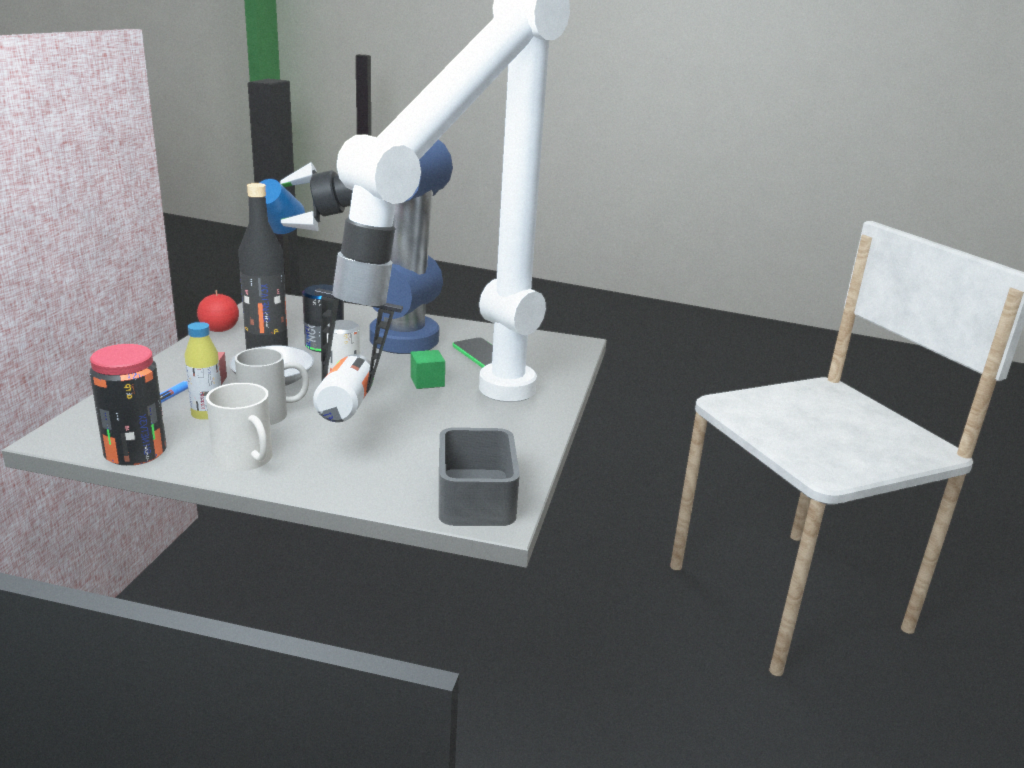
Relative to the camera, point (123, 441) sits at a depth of 1.17 metres.
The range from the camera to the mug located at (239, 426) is 1.17 metres.
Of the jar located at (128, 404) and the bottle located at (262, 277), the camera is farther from the bottle.
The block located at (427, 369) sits 1.46 metres from the camera.
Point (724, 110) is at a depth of 3.57 metres.
